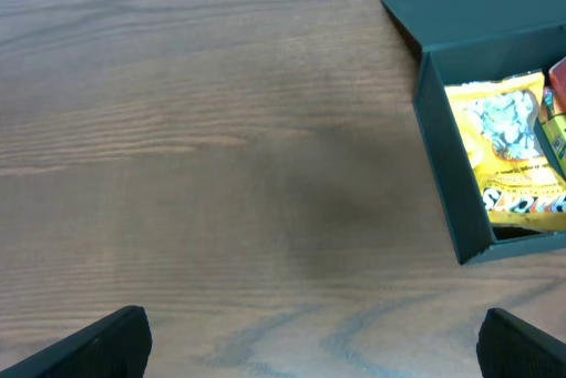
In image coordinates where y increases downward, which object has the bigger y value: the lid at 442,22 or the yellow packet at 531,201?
The yellow packet
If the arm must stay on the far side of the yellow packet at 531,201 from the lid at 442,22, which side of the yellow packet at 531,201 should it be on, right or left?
Right
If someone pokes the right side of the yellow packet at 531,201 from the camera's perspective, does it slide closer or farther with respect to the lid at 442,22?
Closer
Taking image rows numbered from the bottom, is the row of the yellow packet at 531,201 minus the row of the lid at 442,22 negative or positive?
Negative
